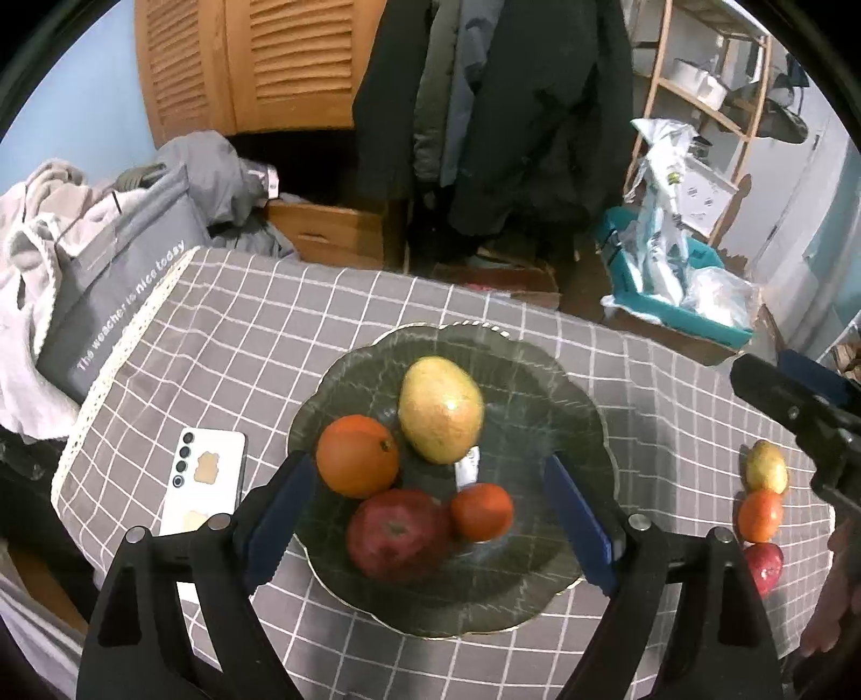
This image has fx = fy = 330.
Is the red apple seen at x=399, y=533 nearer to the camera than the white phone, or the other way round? The red apple.
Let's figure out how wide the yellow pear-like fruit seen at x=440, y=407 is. Approximately 6.2 centimetres.
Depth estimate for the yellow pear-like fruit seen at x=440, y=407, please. Approximately 22.5 centimetres.
